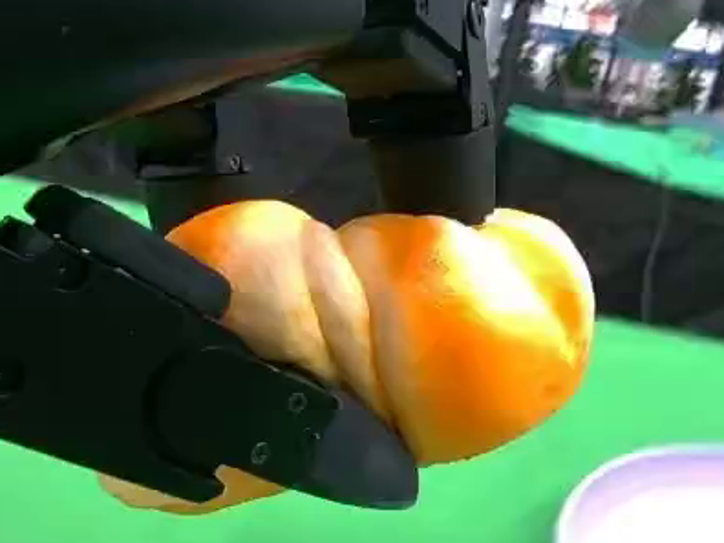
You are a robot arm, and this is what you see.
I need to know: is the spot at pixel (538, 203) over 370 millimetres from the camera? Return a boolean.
True

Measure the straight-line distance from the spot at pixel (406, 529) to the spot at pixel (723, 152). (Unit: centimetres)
Roughly 95.7 centimetres.

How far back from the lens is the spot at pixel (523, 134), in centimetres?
Roughly 90.7 centimetres.

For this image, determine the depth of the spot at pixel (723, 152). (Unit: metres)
Roughly 1.021 metres.

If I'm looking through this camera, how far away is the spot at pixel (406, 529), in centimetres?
Roughly 25.3 centimetres.

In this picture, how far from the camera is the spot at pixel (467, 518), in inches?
Roughly 10.4 inches.

